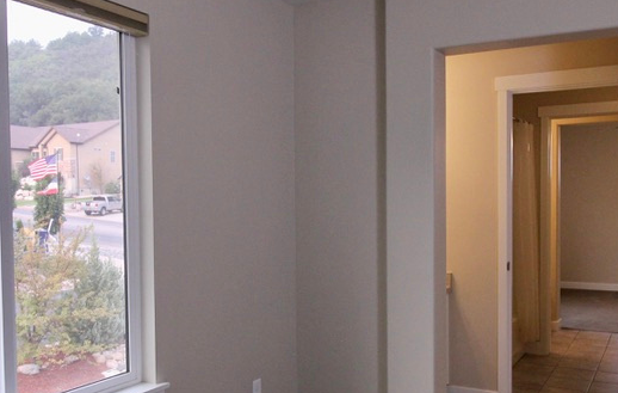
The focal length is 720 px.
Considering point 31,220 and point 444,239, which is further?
point 444,239

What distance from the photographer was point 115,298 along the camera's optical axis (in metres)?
2.99

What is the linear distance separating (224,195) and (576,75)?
2579 mm

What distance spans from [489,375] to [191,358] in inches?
101

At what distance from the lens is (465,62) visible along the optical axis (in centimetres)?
518

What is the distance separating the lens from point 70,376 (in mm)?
2720

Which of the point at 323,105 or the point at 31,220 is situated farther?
the point at 323,105

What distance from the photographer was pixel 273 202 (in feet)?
13.1

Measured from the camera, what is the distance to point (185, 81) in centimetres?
333

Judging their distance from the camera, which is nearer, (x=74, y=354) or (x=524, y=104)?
(x=74, y=354)

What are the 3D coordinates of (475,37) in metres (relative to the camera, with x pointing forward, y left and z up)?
(3.62, -0.80, 0.75)

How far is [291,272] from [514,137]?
8.91 ft

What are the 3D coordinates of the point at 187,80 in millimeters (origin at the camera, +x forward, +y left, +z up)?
(3343, 563, 524)

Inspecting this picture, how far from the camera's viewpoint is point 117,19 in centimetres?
293

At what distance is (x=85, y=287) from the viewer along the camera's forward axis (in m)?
2.83

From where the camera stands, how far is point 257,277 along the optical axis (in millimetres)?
3810

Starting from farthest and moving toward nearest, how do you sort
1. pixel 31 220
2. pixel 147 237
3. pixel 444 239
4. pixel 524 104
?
pixel 524 104 > pixel 444 239 > pixel 147 237 > pixel 31 220

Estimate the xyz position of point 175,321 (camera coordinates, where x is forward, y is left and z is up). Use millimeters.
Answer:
(3179, 607, -571)

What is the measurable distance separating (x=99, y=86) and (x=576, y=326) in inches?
264

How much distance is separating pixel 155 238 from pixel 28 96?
0.80m

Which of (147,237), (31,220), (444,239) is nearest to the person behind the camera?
(31,220)

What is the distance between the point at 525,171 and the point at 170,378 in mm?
4186

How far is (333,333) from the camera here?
4.09m
